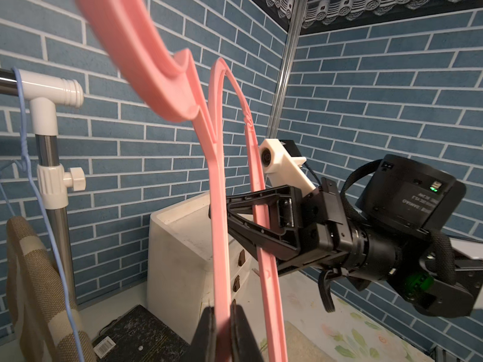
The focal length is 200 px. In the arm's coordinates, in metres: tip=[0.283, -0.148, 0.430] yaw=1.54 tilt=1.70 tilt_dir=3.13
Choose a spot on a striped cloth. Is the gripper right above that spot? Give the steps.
Striped cloth: at (33, 266)
Going straight down, the gripper lands at: (223, 309)
Error right in the picture: about -0.238 m
Error up in the picture: about 0.156 m
Picture right, in the arm's axes = (cos(yaw), sin(yaw)) = (cos(1.54), sin(1.54)) = (0.031, 1.000)
Picture up, in the arm's axes = (-sin(yaw), cos(yaw)) = (-1.000, 0.031)
Move = error right * picture right + error up * picture up = -0.238 * (0.031, 1.000) + 0.156 * (-1.000, 0.031) = (-0.163, -0.233) m
New position = tip + move = (0.283, -0.148) + (-0.163, -0.233) = (0.120, -0.381) m
Length of the move = sqrt((-0.163)^2 + (-0.233)^2) = 0.284 m
Lined up (within 0.02 m)? 0.284 >= 0.02, so no
